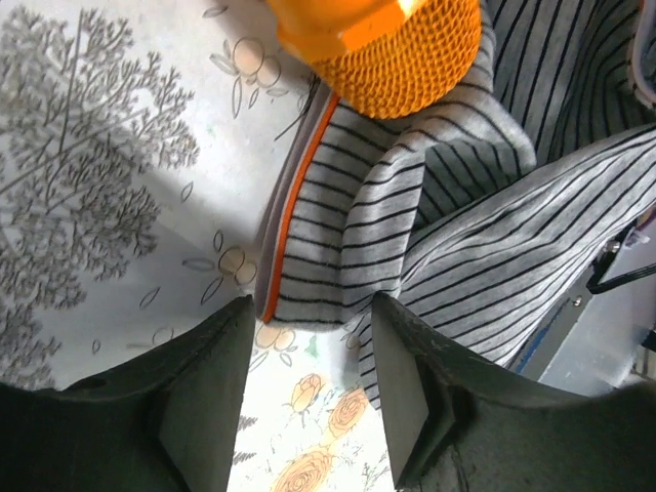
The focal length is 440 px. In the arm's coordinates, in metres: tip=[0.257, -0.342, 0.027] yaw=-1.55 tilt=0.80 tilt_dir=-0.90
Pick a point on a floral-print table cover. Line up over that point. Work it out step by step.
Floral-print table cover: at (87, 118)
Spot straight below the gripper: (308, 306)
Gap right in the image: about -0.054 m
Gap up in the image: about 0.064 m
Image right, in the arm's axes = (cos(yaw), sin(yaw)) = (cos(-1.55), sin(-1.55)) = (0.021, -1.000)
Image up, in the arm's axes = (-sin(yaw), cos(yaw)) = (1.000, 0.021)
Move = gap right * image right + gap up * image up = -0.054 * (0.021, -1.000) + 0.064 * (1.000, 0.021) = (0.063, 0.055) m
Target = tip + move = (0.257, -0.342) + (0.063, 0.055) = (0.320, -0.287) m
Distance to move = sqrt(0.063^2 + 0.055^2) = 0.084 m
Already lined up (within 0.02 m)? 0.084 >= 0.02, so no
